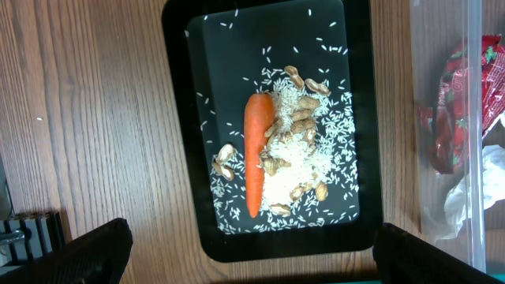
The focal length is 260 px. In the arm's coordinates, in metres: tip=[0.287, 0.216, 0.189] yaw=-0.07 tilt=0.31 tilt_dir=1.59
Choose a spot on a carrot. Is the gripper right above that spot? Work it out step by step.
Carrot: at (256, 154)
Where the gripper would land: (257, 152)
Gap right in the image ≈ -0.002 m
Gap up in the image ≈ -0.002 m
Image right, in the arm's axes = (cos(yaw), sin(yaw)) = (cos(-0.07), sin(-0.07)) = (0.998, -0.070)
Image up, in the arm's axes = (-sin(yaw), cos(yaw)) = (0.070, 0.998)
Move = gap right × image right + gap up × image up = -0.002 × (0.998, -0.070) + (-0.002) × (0.070, 0.998) = (-0.002, -0.002) m
Target = tip + move = (0.287, 0.216) + (-0.002, -0.002) = (0.285, 0.214) m
Distance to move = √((-0.002)² + (-0.002)²) = 0.003 m
Lined up (within 0.02 m)? 0.003 < 0.02, so yes
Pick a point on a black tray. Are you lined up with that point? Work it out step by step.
Black tray: at (189, 118)
Where the gripper would land: (257, 152)
Gap right in the image ≈ -0.074 m
Gap up in the image ≈ 0.033 m
Image right, in the arm's axes = (cos(yaw), sin(yaw)) = (cos(-0.07), sin(-0.07)) = (0.998, -0.070)
Image up, in the arm's axes = (-sin(yaw), cos(yaw)) = (0.070, 0.998)
Move = gap right × image right + gap up × image up = -0.074 × (0.998, -0.070) + 0.033 × (0.070, 0.998) = (-0.072, 0.038) m
Target = tip + move = (0.287, 0.216) + (-0.072, 0.038) = (0.215, 0.254) m
Distance to move = √((-0.072)² + 0.038²) = 0.081 m
Lined up (within 0.02 m)? 0.081 ≥ 0.02, so no
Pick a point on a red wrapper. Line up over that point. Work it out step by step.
Red wrapper: at (458, 107)
Where the gripper would land: (257, 152)
Gap right in the image ≈ 0.179 m
Gap up in the image ≈ 0.048 m
Image right, in the arm's axes = (cos(yaw), sin(yaw)) = (cos(-0.07), sin(-0.07)) = (0.998, -0.070)
Image up, in the arm's axes = (-sin(yaw), cos(yaw)) = (0.070, 0.998)
Move = gap right × image right + gap up × image up = 0.179 × (0.998, -0.070) + 0.048 × (0.070, 0.998) = (0.182, 0.035) m
Target = tip + move = (0.287, 0.216) + (0.182, 0.035) = (0.469, 0.251) m
Distance to move = √(0.182² + 0.035²) = 0.185 m
Lined up already (within 0.02 m)? 0.185 ≥ 0.02, so no
